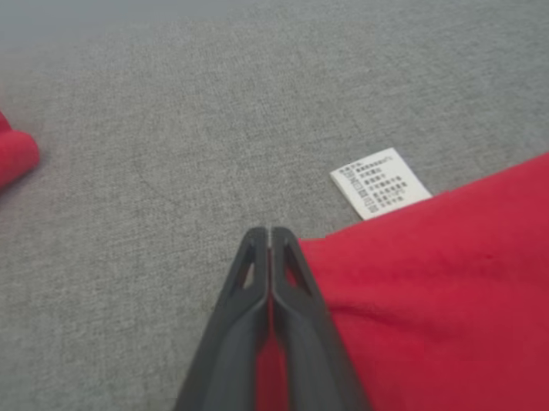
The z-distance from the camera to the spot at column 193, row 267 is 115 millimeters.
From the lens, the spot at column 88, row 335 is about 104 millimeters away.
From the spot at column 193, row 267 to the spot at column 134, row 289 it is 18 millimeters.
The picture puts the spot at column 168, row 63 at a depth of 194 millimeters.
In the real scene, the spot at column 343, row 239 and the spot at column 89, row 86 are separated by 149 millimeters, point to point.
